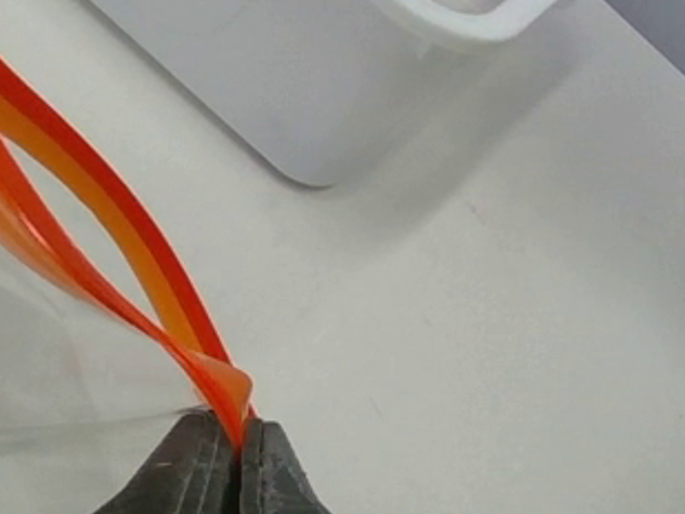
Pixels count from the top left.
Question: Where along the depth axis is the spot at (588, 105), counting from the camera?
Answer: ~68.1 cm

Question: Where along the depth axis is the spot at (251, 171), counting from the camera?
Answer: ~49.9 cm

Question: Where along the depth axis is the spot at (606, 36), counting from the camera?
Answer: ~74.6 cm

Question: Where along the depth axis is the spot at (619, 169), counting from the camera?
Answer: ~65.6 cm

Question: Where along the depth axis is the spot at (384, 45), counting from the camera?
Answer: ~40.9 cm

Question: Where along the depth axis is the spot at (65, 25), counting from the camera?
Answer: ~49.8 cm

